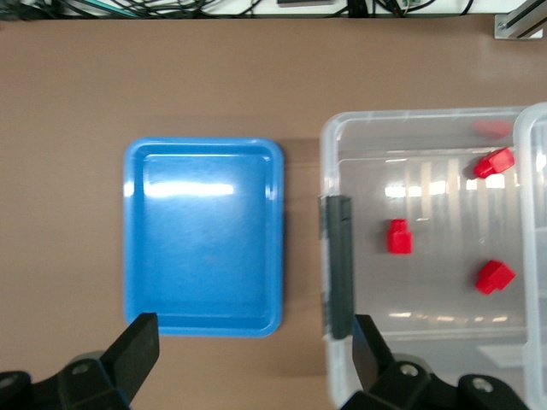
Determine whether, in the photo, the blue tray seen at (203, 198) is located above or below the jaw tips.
In the photo, the blue tray seen at (203, 198) is above the jaw tips.

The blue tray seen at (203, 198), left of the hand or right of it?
Left.

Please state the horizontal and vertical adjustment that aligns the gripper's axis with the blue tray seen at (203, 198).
You'd move 0.116 meters to the left and 0.043 meters up.

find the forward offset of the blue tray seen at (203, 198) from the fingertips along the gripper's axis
Around 0.418 meters to go.

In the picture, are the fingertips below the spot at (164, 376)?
No.

